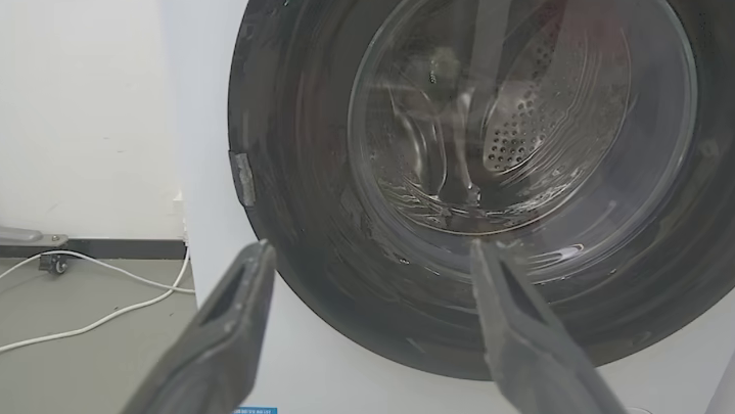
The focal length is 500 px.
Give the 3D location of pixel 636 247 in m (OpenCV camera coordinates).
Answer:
(0.264, 0.040, 0.480)

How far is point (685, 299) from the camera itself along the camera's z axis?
474mm

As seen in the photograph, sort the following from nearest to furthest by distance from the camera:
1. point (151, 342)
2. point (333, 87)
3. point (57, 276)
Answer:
point (333, 87), point (151, 342), point (57, 276)

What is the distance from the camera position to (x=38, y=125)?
3.552 ft

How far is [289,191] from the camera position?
45.1 centimetres

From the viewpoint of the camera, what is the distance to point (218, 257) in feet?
1.665

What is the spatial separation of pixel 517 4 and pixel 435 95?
0.359 ft

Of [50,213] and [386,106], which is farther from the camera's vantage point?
[50,213]

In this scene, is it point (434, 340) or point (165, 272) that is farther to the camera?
point (165, 272)

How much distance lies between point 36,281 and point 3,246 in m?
0.142

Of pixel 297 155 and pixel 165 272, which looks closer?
pixel 297 155

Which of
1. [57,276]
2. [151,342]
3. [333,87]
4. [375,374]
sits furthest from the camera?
[57,276]

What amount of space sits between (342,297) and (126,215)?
2.920 feet

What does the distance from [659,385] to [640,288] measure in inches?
7.75

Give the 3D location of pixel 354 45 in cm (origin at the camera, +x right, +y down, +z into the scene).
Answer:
(-1.1, -13.3, 41.9)

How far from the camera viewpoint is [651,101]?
17.66 inches

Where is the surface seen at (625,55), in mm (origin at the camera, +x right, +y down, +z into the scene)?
(229, -135, 439)

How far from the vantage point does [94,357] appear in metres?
0.920

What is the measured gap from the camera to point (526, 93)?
486 mm

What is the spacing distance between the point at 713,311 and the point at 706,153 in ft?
0.713

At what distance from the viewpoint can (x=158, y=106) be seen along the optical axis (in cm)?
105.6

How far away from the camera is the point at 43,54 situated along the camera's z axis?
3.327 ft

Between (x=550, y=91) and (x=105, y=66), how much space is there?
903 millimetres
